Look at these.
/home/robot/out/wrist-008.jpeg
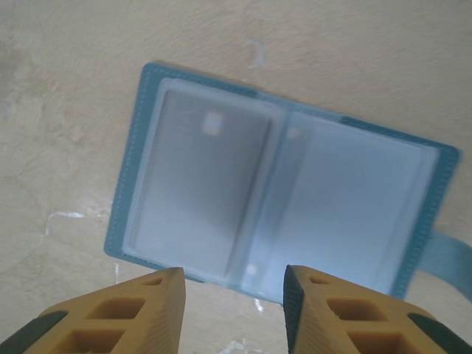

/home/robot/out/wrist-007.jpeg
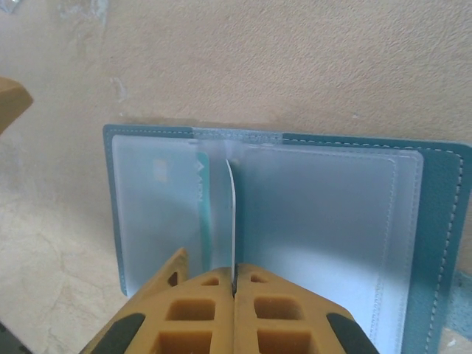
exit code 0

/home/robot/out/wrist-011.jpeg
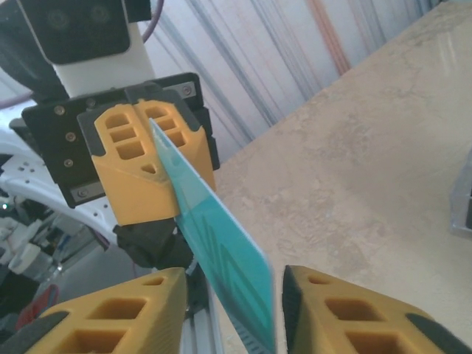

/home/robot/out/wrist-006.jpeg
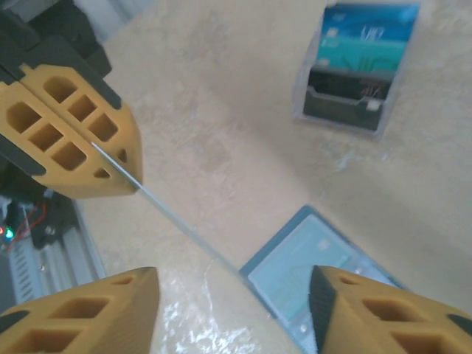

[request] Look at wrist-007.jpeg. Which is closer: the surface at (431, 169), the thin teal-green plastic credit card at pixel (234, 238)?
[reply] The surface at (431, 169).
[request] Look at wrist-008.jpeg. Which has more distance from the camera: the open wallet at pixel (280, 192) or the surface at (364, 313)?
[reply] The open wallet at pixel (280, 192).
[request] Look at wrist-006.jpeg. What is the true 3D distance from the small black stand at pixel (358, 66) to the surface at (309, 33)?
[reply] 140 millimetres.
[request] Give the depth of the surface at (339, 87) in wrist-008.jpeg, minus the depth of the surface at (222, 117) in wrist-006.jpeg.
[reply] -266 millimetres.
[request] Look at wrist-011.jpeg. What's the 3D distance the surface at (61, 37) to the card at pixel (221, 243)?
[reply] 133 millimetres.
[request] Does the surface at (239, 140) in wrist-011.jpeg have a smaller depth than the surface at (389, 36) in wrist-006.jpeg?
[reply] No.
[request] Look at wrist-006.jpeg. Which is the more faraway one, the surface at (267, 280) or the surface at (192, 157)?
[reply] The surface at (192, 157).
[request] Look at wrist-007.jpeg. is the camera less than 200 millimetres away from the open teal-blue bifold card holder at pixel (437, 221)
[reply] Yes.
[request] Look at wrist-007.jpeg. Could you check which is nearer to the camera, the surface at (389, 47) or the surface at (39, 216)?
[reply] The surface at (389, 47).
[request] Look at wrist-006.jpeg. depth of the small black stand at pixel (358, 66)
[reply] 317 millimetres.
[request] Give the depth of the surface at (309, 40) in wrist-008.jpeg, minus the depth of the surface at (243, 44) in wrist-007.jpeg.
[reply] 27 millimetres.
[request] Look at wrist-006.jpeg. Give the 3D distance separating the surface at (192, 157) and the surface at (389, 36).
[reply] 269 millimetres.
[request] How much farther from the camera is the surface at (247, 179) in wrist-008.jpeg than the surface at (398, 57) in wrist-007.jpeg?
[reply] 55 millimetres.
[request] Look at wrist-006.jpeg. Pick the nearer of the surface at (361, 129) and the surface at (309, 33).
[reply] The surface at (361, 129).
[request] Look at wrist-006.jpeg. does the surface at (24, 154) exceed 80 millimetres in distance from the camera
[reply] Yes.
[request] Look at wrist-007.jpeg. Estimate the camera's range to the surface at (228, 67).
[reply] 120 millimetres.
